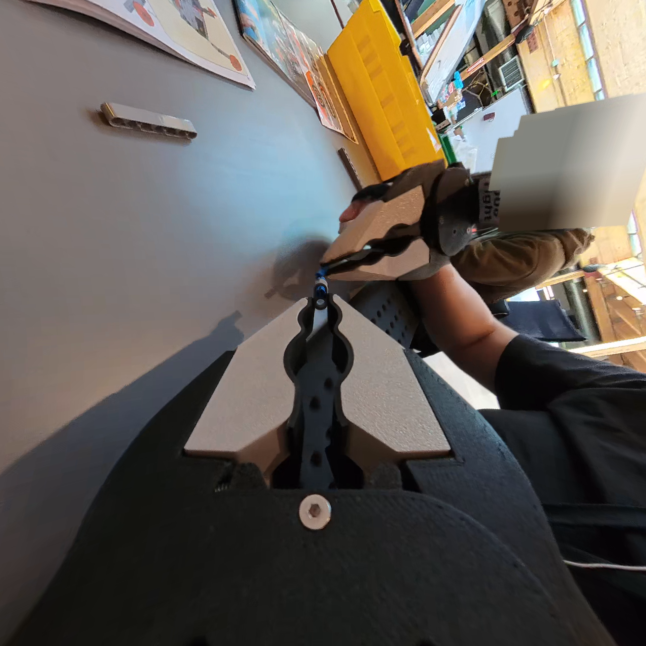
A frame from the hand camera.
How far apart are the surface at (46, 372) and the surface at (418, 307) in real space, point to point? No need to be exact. around 38 cm
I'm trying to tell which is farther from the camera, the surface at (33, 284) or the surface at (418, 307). the surface at (418, 307)
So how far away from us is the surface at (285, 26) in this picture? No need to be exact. around 37 cm
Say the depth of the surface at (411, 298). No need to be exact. around 39 cm
